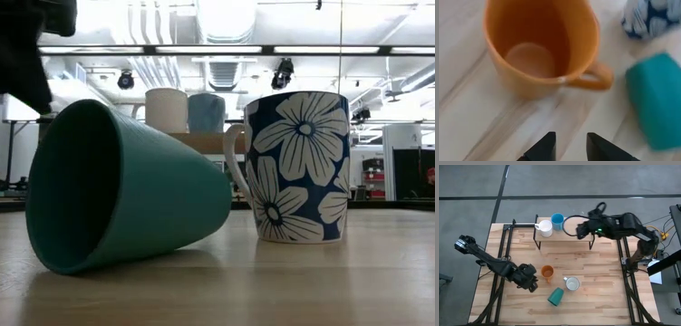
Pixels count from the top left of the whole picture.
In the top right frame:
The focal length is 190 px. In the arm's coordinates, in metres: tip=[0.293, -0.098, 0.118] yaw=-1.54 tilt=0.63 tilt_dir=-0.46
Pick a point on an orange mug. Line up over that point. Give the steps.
Orange mug: pixel (540, 46)
Spot straight below the gripper: (531, 142)
Offset right in the picture ≈ 0.006 m
Offset up in the picture ≈ 0.112 m
Picture right, in the arm's axes = (cos(yaw), sin(yaw)) = (cos(-1.54), sin(-1.54)) = (0.031, -1.000)
Picture up, in the arm's axes = (-sin(yaw), cos(yaw)) = (1.000, 0.031)
Move = offset right · picture right + offset up · picture up = 0.006 · (0.031, -1.000) + 0.112 · (1.000, 0.031) = (0.112, -0.003) m
New position = tip + move = (0.293, -0.098) + (0.112, -0.003) = (0.405, -0.101) m
Distance to move = √(0.112² + (-0.003)²) = 0.112 m
Lined up before the move (within 0.02 m)? 0.112 ≥ 0.02, so no
